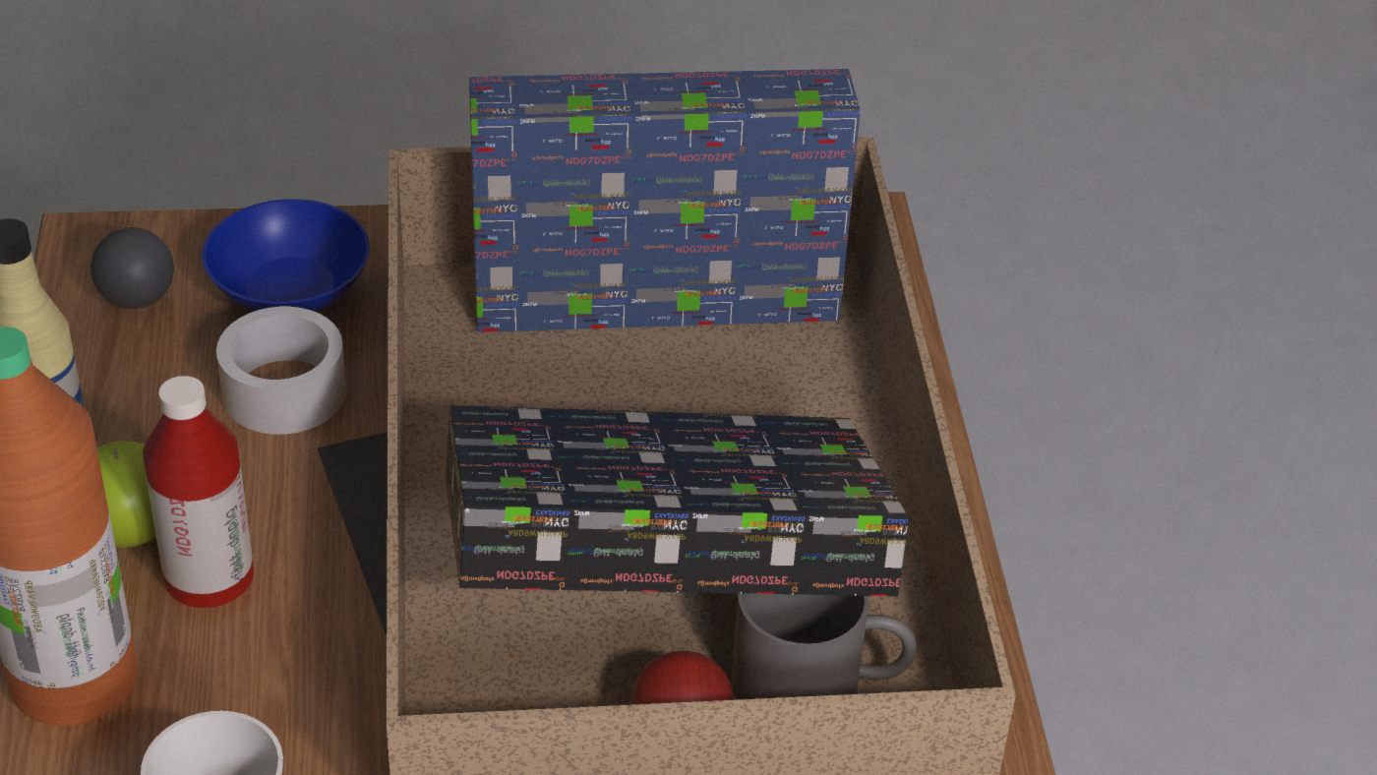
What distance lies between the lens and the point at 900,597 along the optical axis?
5.548ft

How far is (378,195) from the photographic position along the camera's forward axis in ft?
10.394

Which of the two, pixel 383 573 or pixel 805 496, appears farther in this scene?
pixel 383 573

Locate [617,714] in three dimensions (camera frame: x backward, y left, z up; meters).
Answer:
(-1.450, 0.045, -0.206)

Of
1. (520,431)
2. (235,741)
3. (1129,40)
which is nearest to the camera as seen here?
(235,741)

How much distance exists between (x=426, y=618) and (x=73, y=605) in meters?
0.264

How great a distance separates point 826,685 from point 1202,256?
1.730 meters

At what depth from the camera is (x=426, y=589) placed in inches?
66.09

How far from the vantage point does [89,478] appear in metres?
1.460

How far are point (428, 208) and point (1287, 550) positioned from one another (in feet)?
4.215

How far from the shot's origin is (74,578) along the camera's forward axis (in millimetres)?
1490

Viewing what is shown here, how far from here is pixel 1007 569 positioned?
8.833 ft

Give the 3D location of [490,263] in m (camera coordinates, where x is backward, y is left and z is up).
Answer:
(-1.842, 0.159, 0.100)

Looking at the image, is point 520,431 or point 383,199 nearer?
point 520,431

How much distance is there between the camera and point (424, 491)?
1.753 metres

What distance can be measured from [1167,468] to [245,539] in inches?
58.53

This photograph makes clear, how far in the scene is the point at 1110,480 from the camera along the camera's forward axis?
281.0 centimetres
